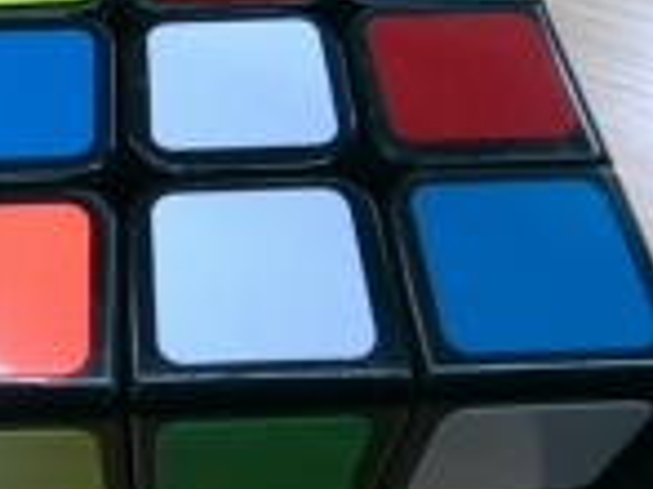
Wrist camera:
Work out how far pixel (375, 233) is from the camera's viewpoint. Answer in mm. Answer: 74
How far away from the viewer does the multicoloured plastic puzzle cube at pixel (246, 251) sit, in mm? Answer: 72
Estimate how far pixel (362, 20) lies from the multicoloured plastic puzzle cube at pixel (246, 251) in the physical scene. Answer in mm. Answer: 27
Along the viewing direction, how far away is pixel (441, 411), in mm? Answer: 69
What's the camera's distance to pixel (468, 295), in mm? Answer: 72
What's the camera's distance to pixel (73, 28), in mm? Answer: 83
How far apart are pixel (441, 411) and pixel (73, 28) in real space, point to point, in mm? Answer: 45
